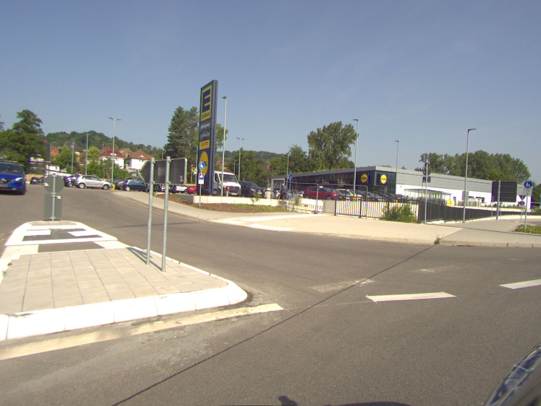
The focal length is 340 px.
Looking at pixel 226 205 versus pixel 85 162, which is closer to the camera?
pixel 226 205

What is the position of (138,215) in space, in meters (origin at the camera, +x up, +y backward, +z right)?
(-0.56, -15.01, -6.04)

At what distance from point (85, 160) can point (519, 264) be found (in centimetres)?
5607

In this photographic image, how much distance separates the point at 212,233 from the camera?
11257 mm

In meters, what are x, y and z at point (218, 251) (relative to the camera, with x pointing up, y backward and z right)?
(-1.17, -8.34, -1.31)

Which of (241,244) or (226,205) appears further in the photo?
(226,205)

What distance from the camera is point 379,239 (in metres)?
12.3

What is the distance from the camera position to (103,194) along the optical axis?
23564mm

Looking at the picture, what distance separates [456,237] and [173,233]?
1042 cm

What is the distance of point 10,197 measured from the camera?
53.3 ft

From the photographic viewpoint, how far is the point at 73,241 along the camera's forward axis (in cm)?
845

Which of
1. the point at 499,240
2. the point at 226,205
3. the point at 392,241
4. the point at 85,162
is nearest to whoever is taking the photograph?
the point at 392,241

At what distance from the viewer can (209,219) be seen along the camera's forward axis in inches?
600

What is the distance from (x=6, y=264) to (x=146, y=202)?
1503 cm

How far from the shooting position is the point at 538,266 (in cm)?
848

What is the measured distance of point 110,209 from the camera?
1619 cm

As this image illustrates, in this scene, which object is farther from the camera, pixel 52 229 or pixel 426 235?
pixel 426 235

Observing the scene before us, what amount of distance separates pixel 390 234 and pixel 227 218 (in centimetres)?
722

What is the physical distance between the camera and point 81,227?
10464 mm

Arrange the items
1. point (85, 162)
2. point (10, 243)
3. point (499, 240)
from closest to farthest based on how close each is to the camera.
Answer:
point (10, 243), point (499, 240), point (85, 162)

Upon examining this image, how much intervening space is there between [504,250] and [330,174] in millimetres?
67350

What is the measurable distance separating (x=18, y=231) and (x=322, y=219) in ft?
42.5

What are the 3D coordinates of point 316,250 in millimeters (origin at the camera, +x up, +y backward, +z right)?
(-1256, -9296, 1254)
